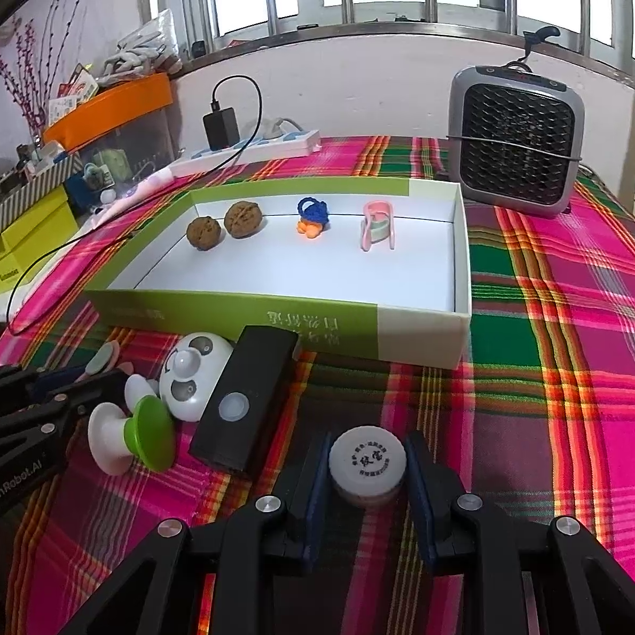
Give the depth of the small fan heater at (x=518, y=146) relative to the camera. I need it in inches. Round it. Depth: 8in.
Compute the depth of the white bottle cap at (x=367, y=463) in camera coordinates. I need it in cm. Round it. Maybe 11cm.
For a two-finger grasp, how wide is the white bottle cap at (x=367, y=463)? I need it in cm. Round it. Maybe 3cm.
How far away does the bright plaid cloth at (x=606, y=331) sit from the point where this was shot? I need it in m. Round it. It's about 0.16m away.
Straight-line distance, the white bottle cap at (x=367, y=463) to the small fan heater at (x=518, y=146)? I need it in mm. Approximately 259mm.
